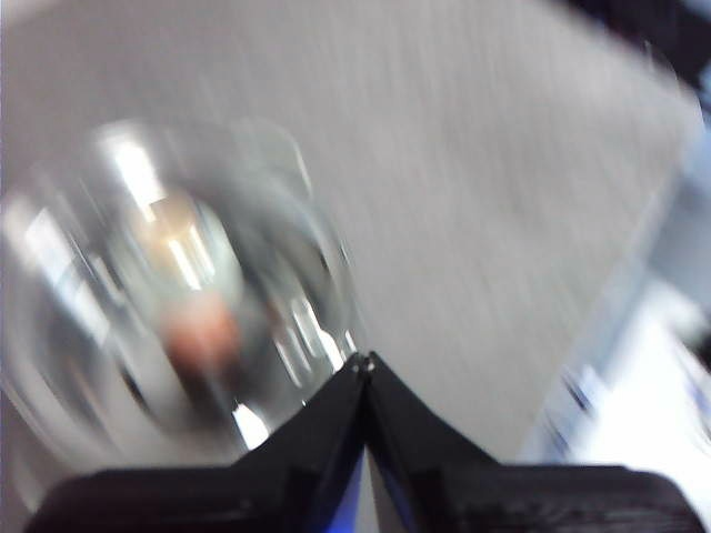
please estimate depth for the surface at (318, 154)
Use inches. 23in
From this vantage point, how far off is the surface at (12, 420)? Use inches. 16in
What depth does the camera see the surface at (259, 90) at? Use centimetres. 61cm
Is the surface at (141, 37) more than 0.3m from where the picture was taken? yes
